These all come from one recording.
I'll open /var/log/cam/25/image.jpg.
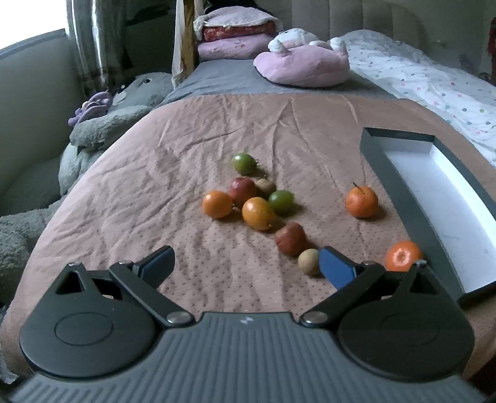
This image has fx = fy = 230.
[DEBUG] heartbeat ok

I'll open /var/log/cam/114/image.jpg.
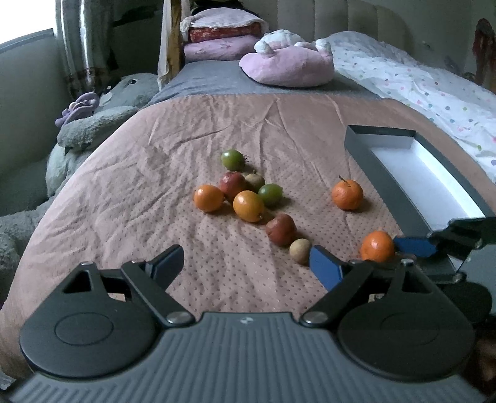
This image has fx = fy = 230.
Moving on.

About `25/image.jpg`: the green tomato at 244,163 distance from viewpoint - 0.323 m
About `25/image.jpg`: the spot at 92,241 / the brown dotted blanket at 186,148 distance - 0.220 m
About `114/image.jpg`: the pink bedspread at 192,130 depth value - 0.431 m
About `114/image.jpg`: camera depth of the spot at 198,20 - 1.051 m
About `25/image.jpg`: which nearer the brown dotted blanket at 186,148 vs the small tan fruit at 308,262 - The small tan fruit
